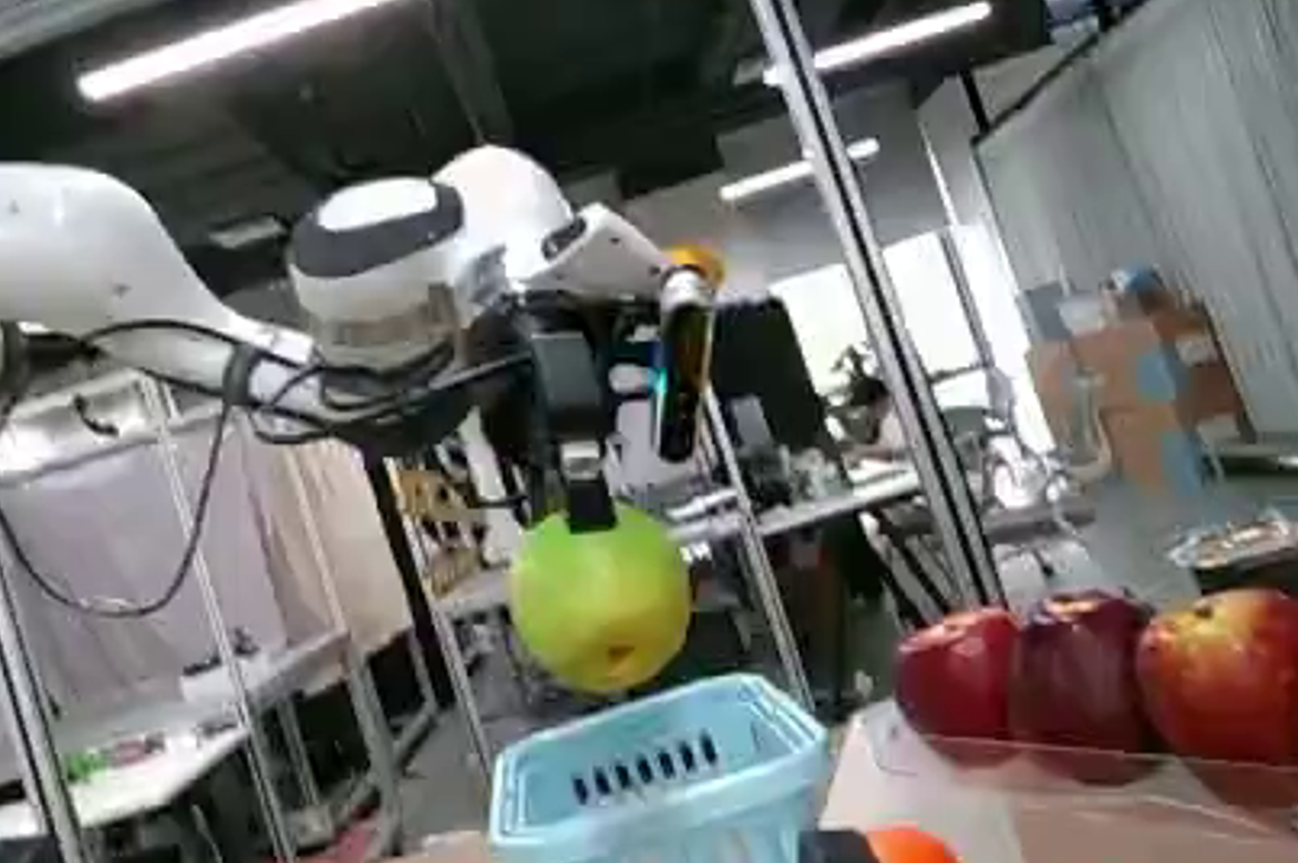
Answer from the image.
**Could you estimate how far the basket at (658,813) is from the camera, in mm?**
765

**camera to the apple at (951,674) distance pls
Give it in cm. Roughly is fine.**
63

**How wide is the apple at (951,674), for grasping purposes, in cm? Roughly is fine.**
6

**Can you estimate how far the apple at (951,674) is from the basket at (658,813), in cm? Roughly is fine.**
22

